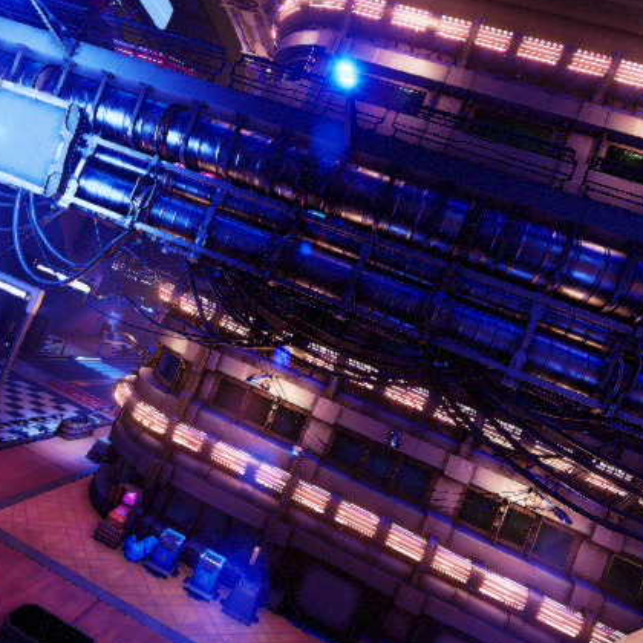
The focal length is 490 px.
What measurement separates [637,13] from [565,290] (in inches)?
591

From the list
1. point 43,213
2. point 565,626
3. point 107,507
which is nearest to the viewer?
point 565,626

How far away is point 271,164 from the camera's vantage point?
47.4 feet

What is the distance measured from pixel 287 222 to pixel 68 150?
7.34m

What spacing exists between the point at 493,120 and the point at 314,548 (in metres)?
17.6

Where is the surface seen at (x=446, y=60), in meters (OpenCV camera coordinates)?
(4.97, -10.56, 19.49)

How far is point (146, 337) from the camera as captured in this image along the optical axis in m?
64.9

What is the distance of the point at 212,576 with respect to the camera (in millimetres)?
17231

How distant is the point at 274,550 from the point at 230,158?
46.3 feet

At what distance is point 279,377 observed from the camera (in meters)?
19.0

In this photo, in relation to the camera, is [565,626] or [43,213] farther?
[43,213]

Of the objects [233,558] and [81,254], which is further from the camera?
[81,254]

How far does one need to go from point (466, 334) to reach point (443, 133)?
8.73 metres

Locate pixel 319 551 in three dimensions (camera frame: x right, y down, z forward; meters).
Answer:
(-0.15, 8.19, 18.05)

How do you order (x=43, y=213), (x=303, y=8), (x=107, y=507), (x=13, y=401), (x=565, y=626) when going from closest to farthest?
(x=565, y=626) < (x=107, y=507) < (x=303, y=8) < (x=13, y=401) < (x=43, y=213)

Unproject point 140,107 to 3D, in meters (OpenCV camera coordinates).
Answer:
(-5.88, -6.90, 15.12)

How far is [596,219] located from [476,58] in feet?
32.4

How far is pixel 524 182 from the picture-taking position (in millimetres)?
13386

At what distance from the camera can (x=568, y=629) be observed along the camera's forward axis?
54.2 feet

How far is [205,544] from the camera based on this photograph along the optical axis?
18981 millimetres

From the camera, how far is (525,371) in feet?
46.8

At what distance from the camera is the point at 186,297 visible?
19.2 m

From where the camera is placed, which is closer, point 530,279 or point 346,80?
point 346,80
